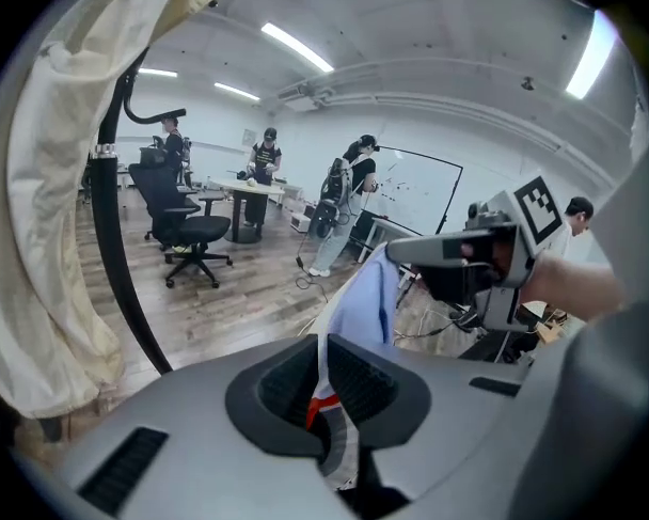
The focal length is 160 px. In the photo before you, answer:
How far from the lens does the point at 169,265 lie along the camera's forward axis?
3.736 feet

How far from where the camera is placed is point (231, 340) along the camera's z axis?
0.85m

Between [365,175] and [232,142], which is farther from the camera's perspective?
[232,142]

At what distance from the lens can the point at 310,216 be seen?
3.15 metres

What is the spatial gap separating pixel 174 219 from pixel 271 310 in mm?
991

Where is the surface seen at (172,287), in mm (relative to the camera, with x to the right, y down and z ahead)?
(-1192, 222, 970)

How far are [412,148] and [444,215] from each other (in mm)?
1523

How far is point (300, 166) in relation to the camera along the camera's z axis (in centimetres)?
378.1

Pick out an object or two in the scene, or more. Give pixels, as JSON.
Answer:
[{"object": "garment", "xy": [368, 302]}]

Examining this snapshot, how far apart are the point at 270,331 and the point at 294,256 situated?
1186 mm

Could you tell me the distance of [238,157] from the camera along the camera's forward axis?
4.45 m

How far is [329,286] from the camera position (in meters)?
1.70

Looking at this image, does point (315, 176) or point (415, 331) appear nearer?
point (415, 331)

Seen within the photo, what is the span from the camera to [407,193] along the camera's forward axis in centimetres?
172.1

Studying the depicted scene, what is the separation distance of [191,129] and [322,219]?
5.19 meters

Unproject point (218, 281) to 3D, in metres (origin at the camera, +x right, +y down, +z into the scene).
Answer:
(-0.873, 0.178, 1.178)

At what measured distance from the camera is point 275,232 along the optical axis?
8.774 feet

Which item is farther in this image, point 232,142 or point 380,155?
point 232,142
